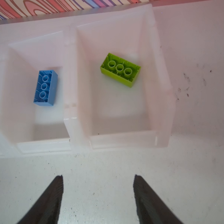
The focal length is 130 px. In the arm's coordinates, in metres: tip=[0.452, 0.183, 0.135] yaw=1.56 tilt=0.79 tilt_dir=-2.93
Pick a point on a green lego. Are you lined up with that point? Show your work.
Green lego: pixel (120, 69)
Going straight down, the gripper lands at: (111, 166)
Gap right in the picture ≈ 0.024 m
Gap up in the picture ≈ 0.154 m
Picture right, in the arm's axes = (cos(yaw), sin(yaw)) = (cos(1.56), sin(1.56)) = (0.011, 1.000)
Picture up, in the arm's axes = (-sin(yaw), cos(yaw)) = (-1.000, 0.011)
Move = gap right × picture right + gap up × picture up = 0.024 × (0.011, 1.000) + 0.154 × (-1.000, 0.011) = (-0.154, 0.026) m
New position = tip + move = (0.452, 0.183) + (-0.154, 0.026) = (0.298, 0.209) m
Length of the move = √((-0.154)² + 0.026²) = 0.156 m
Lined up (within 0.02 m)? 0.156 ≥ 0.02, so no
